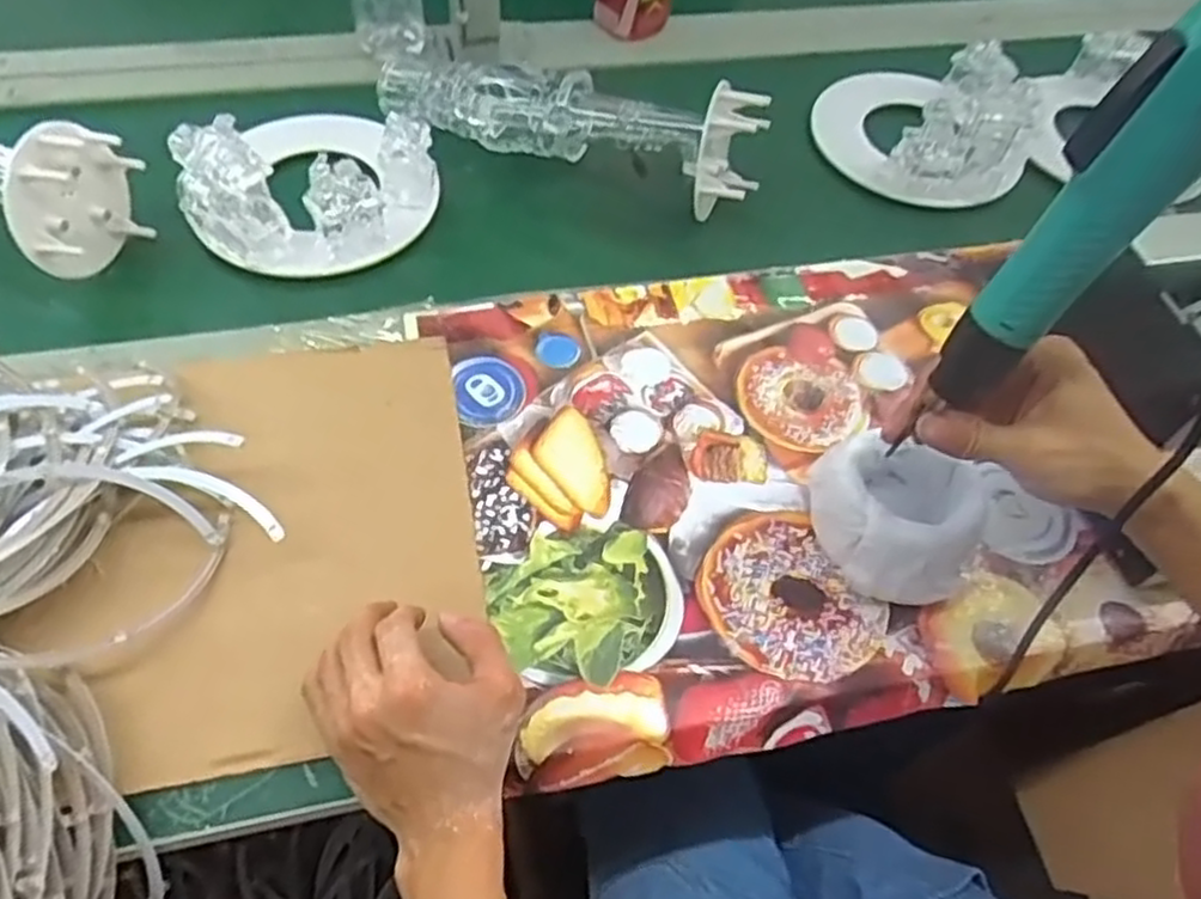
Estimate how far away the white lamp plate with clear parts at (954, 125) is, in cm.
80.4
